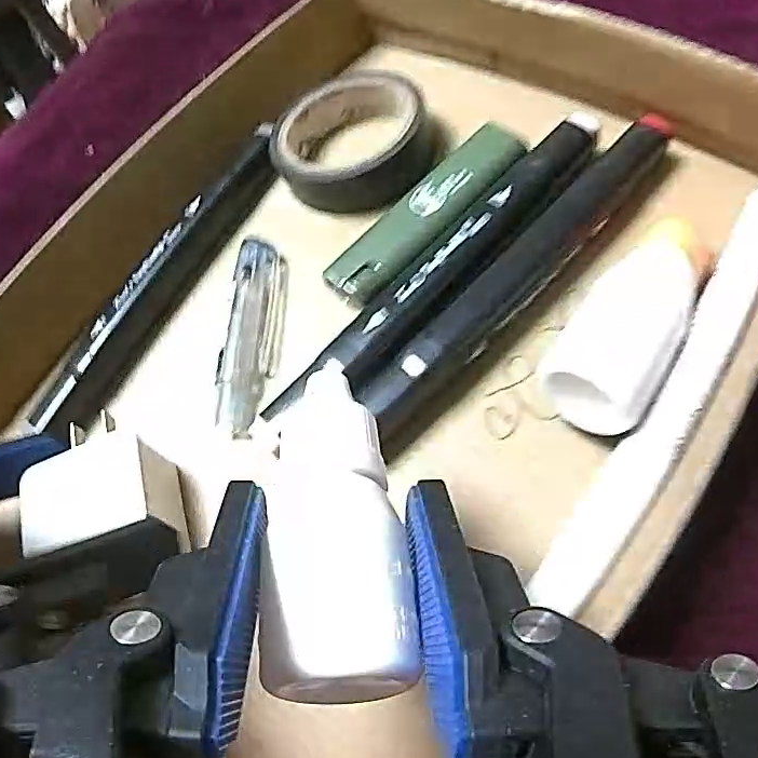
If the white dropper bottle located at x=339, y=626 were slid straight toward the white charger block located at x=105, y=485, would it move left or right across the image?
left
Counting sideways only, which of the white dropper bottle located at x=339, y=626 or the white charger block located at x=105, y=485 sits farther from the left side of the frame?
the white dropper bottle
A robot must accept the correct claim about distance to the camera. Which does it accept: the white charger block located at x=105, y=485 is nearer or the white dropper bottle located at x=339, y=626 is nearer?
the white dropper bottle is nearer
A gripper starting at the camera moves straight at a fixed speed. Which of the white dropper bottle located at x=339, y=626 or the white charger block located at x=105, y=485 takes more time to reach?
the white charger block
